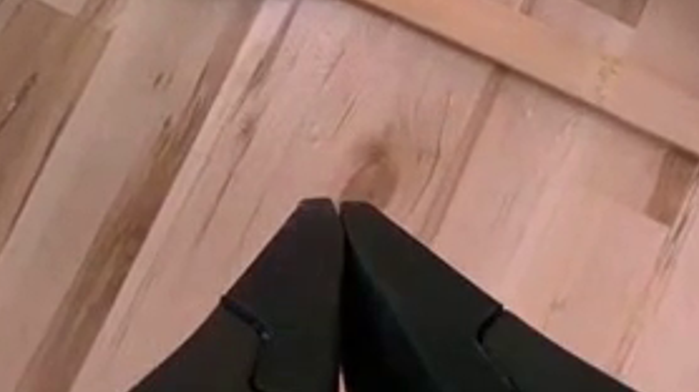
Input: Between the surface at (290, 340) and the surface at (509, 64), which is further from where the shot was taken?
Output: the surface at (509, 64)
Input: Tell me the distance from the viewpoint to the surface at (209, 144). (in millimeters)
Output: 296 millimetres
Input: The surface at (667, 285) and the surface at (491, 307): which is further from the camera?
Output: the surface at (667, 285)
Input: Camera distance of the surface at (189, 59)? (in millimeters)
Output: 293 millimetres
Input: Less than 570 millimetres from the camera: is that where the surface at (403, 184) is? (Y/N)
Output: Y
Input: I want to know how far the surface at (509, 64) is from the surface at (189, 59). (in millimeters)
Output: 119 millimetres
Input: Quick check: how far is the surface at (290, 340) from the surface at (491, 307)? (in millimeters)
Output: 20 millimetres
